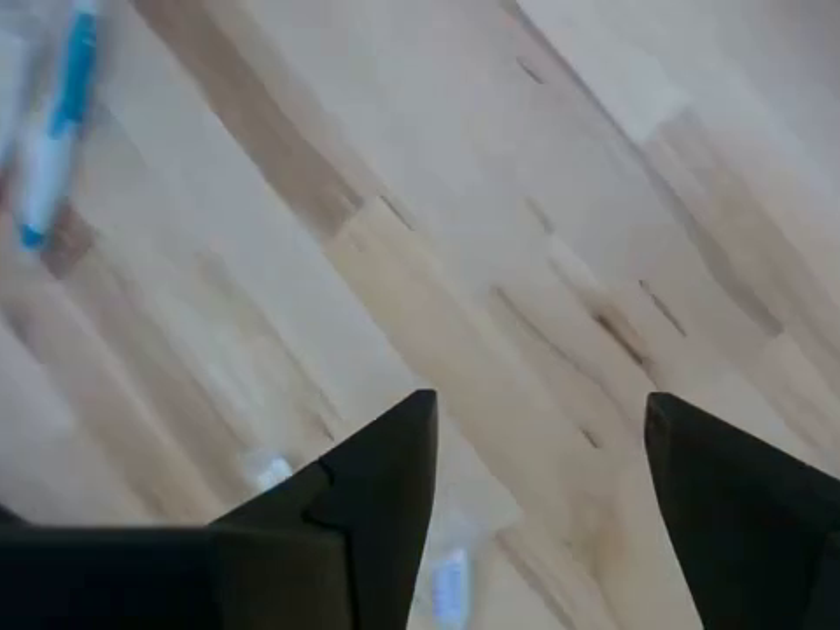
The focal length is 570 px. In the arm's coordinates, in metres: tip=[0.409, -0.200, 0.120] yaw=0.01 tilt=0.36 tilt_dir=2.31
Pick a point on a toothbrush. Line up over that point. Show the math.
Toothbrush: pixel (51, 168)
Spot straight below the gripper: (590, 333)
Offset right in the picture ≈ -0.264 m
Offset up in the picture ≈ 0.073 m
Picture right, in the arm's axes = (cos(yaw), sin(yaw)) = (cos(0.01), sin(0.01)) = (1.000, 0.010)
Picture up, in the arm's axes = (-sin(yaw), cos(yaw)) = (-0.010, 1.000)
Move = offset right × picture right + offset up × picture up = -0.264 × (1.000, 0.010) + 0.073 × (-0.010, 1.000) = (-0.265, 0.070) m
Goal = tip + move = (0.409, -0.200) + (-0.265, 0.070) = (0.144, -0.130) m
Length of the move = √((-0.265)² + 0.070²) = 0.274 m
Lined up already (within 0.02 m)? 0.274 ≥ 0.02, so no
